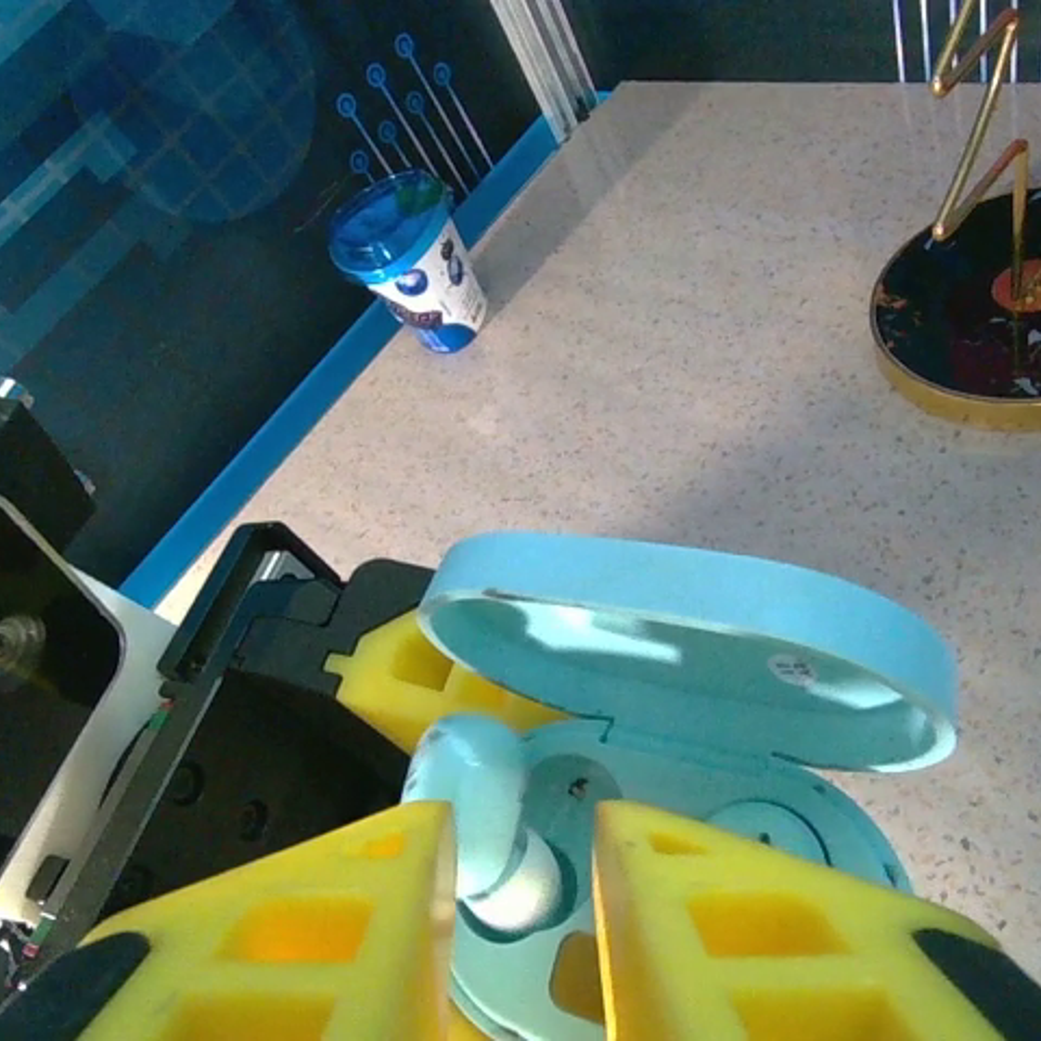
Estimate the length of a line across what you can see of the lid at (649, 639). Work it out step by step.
Physical size ≈ 5.4 cm
Edges: (420, 603), (953, 689)
Size in the image = √((953 - 420)² + (689 - 603)²) = 540 px
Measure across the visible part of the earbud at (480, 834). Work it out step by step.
Physical size ≈ 2.7 cm
Edges: (445, 719), (511, 931)
Size in the image = √((511 - 445)² + (931 - 719)²) = 222 px
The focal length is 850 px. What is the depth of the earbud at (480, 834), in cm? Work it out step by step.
Distance from the camera = focal length · physical size / size in the image = 850 · 2.7 / 222 = 10.3 cm
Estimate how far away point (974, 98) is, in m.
0.55
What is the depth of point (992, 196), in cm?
49.8
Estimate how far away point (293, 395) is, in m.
0.73
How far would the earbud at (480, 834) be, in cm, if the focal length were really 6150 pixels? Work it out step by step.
Distance from the camera = focal length · physical size / size in the image = 6150 · 2.7 / 222 = 74.8 cm
